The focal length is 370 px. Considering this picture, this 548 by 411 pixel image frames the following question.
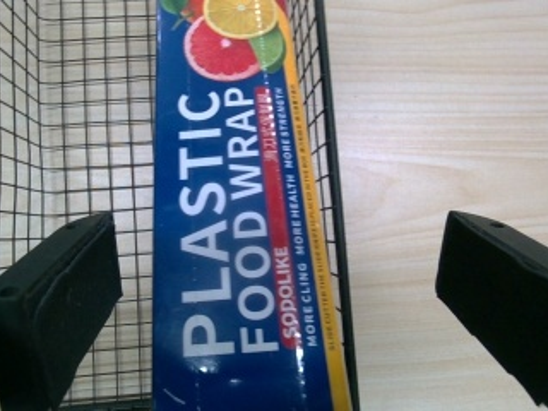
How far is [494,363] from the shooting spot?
0.233 meters

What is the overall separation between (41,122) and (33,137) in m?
0.011

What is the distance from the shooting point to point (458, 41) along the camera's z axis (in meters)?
0.249

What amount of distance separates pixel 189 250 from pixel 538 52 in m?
0.270

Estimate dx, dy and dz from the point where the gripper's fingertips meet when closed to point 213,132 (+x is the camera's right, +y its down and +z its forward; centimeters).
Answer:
(-2.0, -3.1, 0.7)

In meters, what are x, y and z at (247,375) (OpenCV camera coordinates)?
(-0.007, 0.044, 0.096)

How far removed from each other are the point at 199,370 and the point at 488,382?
210 mm

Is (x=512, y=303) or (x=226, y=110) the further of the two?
(x=226, y=110)

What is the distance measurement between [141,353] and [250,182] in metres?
0.151

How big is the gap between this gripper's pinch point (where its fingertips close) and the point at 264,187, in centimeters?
1.3

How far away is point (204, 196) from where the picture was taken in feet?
0.369

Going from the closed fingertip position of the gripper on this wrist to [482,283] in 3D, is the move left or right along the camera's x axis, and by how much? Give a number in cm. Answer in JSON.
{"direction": "right", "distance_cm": 4.7}

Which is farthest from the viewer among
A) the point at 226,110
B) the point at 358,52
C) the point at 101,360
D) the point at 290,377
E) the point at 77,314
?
the point at 358,52

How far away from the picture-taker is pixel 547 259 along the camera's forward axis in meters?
0.076

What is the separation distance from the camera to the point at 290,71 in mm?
134

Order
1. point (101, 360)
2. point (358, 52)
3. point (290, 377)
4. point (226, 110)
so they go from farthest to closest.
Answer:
point (358, 52) > point (101, 360) > point (226, 110) > point (290, 377)

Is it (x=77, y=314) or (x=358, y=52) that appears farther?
(x=358, y=52)

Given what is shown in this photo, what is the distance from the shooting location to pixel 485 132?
0.246 m

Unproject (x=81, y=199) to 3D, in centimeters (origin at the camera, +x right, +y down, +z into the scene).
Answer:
(-11.4, -0.4, 21.0)

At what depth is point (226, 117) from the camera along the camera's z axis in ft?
0.403

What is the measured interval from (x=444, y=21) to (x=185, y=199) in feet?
0.741

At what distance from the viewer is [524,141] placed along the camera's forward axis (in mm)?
249

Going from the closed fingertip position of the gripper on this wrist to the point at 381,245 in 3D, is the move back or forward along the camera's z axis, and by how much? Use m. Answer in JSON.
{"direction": "forward", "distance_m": 0.117}

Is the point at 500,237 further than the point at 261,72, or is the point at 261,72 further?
the point at 261,72

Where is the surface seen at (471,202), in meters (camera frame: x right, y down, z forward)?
(0.121, -0.002, 0.241)

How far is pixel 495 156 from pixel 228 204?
0.673ft

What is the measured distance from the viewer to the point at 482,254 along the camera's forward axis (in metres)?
0.086
